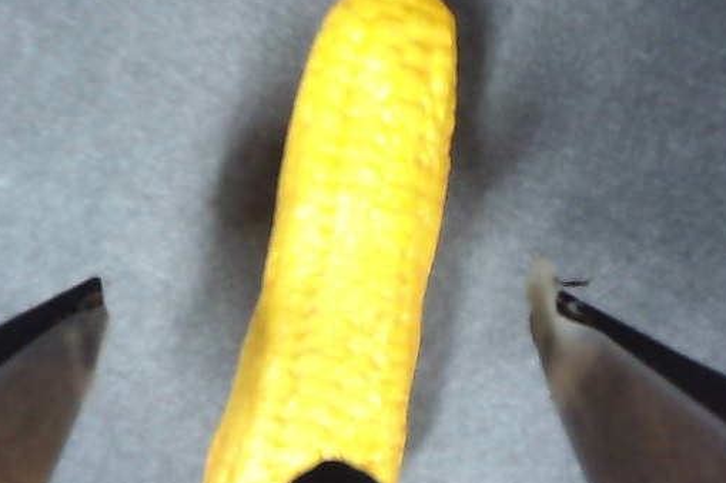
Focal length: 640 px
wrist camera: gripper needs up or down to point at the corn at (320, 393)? Going by the hand-eye camera, the hand must shift toward the corn down.
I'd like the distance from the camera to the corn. The estimated depth of the corn from the camera is 123 millimeters.
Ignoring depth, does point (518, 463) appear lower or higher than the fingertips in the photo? In the photo, point (518, 463) appears lower than the fingertips.
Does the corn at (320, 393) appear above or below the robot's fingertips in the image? The corn at (320, 393) appears below the robot's fingertips in the image.
